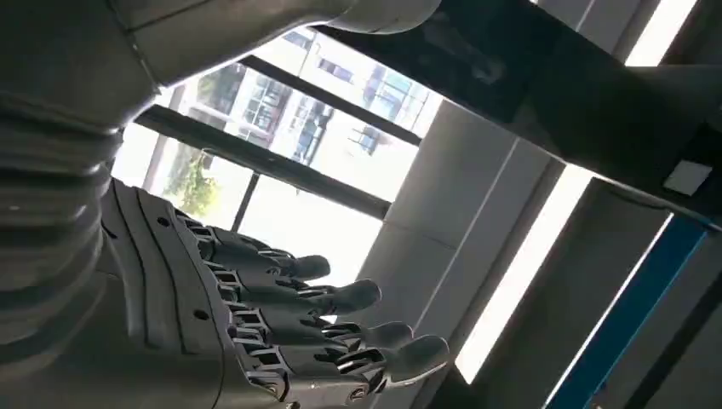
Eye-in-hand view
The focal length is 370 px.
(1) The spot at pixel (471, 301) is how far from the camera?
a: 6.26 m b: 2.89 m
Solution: b
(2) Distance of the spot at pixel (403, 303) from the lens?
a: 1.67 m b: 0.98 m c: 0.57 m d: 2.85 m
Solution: d
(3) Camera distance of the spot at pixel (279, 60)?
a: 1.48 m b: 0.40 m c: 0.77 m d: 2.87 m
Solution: d
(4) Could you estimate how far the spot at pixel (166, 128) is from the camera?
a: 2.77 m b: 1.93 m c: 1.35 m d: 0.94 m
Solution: a
